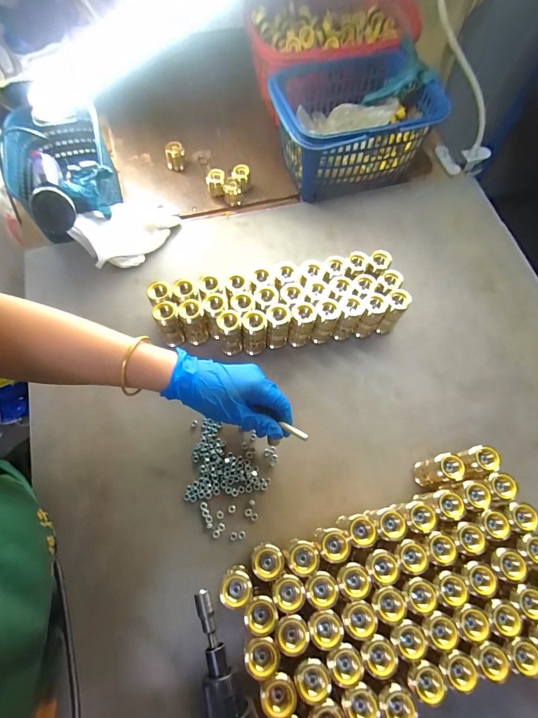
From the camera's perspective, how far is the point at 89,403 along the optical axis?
1.328 feet

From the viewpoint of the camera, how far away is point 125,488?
1.218ft

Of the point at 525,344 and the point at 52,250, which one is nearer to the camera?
the point at 525,344

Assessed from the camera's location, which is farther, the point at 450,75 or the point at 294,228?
the point at 450,75

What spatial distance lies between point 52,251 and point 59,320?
313 millimetres

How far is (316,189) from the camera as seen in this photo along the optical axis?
58.3 cm

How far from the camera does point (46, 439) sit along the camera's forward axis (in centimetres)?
38.3

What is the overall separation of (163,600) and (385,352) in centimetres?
41.7

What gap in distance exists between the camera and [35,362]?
0.296 meters

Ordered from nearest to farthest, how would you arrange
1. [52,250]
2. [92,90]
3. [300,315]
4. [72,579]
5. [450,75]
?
[72,579] < [300,315] < [52,250] < [92,90] < [450,75]

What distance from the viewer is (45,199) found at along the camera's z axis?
0.422m

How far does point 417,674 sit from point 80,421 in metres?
0.448

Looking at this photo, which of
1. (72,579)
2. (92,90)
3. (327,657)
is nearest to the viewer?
(327,657)

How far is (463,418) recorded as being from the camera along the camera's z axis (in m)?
0.422

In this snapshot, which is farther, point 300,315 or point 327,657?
point 300,315

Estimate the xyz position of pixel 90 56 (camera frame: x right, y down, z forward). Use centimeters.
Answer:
(-34.6, -56.5, 72.9)

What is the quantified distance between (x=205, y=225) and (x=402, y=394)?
410 millimetres

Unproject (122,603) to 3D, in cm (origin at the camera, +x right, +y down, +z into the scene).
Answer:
(-15.3, 25.8, 29.7)

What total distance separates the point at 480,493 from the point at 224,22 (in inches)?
33.91

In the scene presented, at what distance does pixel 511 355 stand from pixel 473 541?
28.0 cm

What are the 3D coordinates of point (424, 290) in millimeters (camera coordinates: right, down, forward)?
(239, -95, 522)

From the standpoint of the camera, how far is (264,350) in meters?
0.468

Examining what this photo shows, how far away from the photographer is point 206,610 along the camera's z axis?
187 mm
